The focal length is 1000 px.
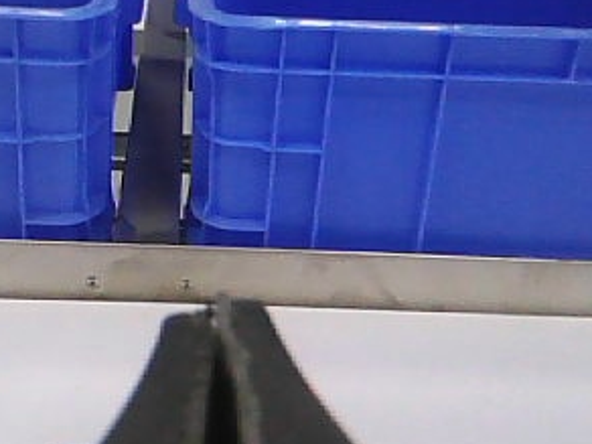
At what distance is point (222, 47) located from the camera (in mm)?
535

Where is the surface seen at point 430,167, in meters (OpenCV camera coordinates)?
(0.077, -0.032, 0.582)

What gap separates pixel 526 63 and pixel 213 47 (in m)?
0.17

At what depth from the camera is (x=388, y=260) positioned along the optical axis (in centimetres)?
60.4

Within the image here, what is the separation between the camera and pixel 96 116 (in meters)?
0.57

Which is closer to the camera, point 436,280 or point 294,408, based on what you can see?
point 294,408

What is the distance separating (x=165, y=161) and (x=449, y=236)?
0.643 feet

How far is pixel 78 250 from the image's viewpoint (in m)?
0.58

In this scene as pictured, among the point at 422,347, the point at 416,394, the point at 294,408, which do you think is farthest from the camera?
the point at 422,347

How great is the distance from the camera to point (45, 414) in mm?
489

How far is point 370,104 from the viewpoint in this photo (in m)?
0.56

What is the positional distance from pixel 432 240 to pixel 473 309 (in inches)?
1.91

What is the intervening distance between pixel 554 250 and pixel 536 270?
19 mm

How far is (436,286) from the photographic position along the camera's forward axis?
2.014ft

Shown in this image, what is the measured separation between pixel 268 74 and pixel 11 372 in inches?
8.21

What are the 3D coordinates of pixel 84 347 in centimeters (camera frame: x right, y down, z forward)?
(-11.5, 6.8, 54.6)

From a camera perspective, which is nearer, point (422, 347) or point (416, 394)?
point (416, 394)

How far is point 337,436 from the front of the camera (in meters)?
0.09

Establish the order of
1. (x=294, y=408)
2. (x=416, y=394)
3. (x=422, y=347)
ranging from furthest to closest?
(x=422, y=347), (x=416, y=394), (x=294, y=408)

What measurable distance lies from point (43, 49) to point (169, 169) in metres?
0.16

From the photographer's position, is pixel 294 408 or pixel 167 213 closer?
pixel 294 408

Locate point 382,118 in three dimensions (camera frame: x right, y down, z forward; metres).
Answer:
(0.048, -0.058, 0.565)

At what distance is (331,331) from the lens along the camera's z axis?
1.919 ft
